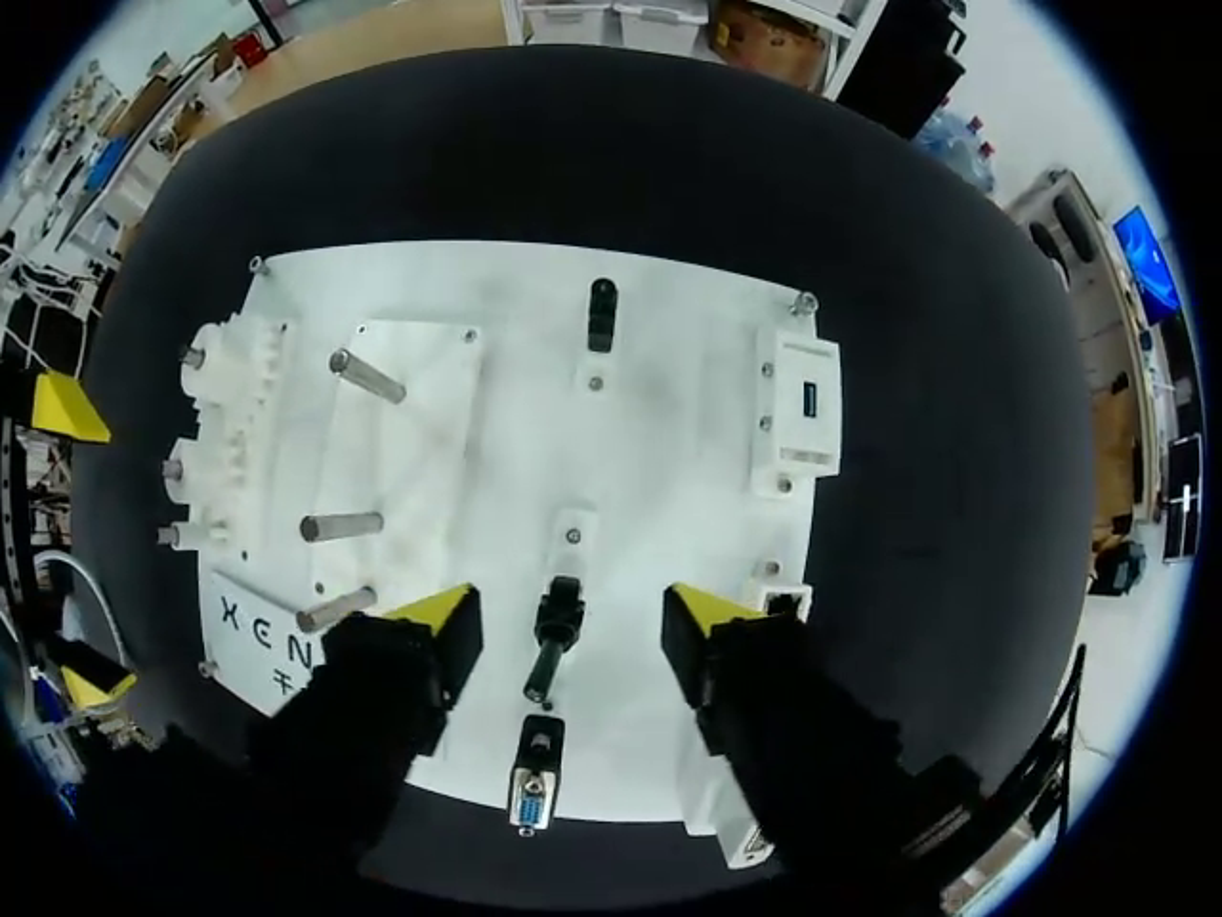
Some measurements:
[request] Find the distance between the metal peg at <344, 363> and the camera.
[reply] 10.1 cm
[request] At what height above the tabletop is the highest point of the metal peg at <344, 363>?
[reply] 5.3 cm
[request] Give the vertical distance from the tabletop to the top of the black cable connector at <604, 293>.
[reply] 5.1 cm
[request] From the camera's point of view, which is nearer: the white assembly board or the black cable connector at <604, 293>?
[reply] The black cable connector
